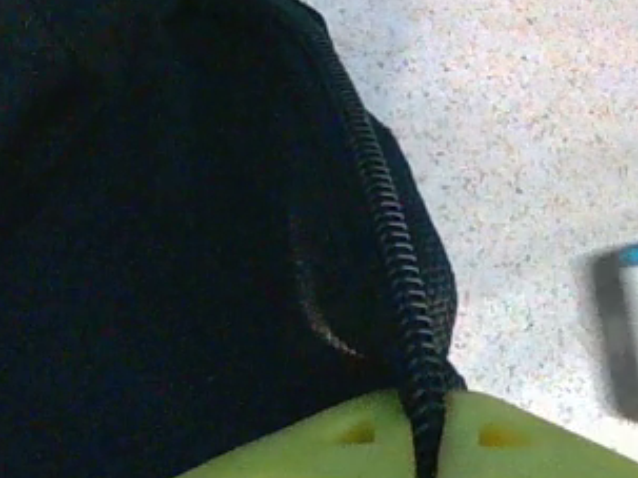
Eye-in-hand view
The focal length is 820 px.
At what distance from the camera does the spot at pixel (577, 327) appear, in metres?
Maybe 0.428m.

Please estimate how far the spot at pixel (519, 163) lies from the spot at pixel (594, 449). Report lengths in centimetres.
About 36.4cm.

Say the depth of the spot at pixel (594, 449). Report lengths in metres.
0.076m, roughly.

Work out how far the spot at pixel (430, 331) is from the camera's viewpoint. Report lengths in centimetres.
Looks like 8.9cm.

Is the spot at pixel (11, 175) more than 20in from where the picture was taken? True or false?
false

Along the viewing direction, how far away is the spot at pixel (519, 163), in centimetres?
42.7cm from the camera.

